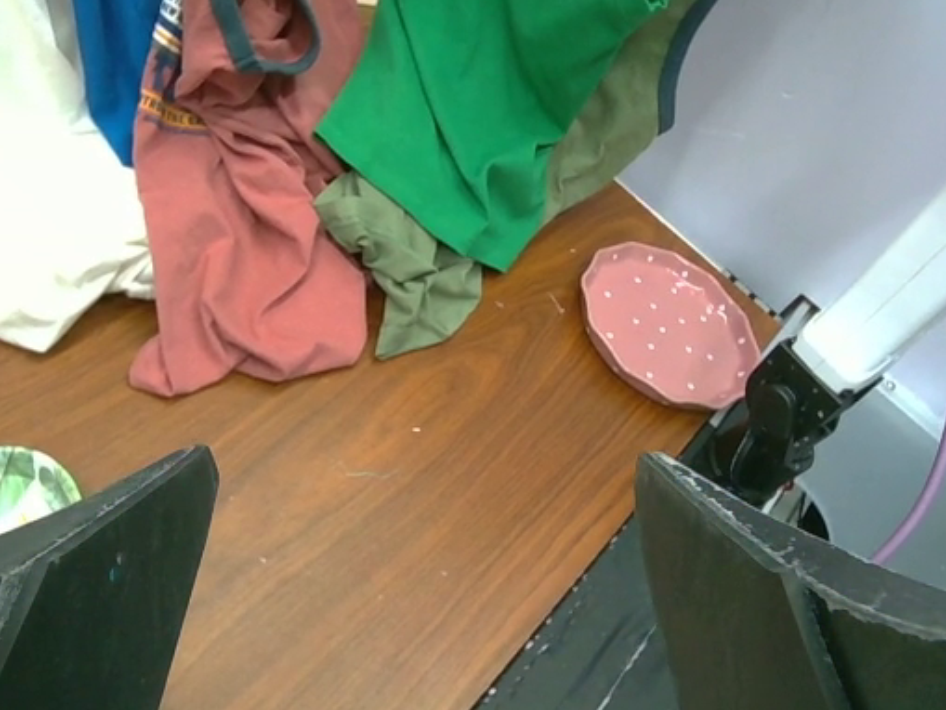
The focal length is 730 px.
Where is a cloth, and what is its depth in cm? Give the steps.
Pixel: (266, 318)
Edge pixels: (136, 145), (322, 145)
Apparent size = 322 - 136 = 186 px
Real size: about 14.1 cm
Depth = focal length * real size / apparent size = 730 * 14.1 / 186 = 55.3 cm
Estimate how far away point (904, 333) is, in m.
0.476
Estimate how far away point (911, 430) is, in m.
0.765
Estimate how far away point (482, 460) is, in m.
0.562
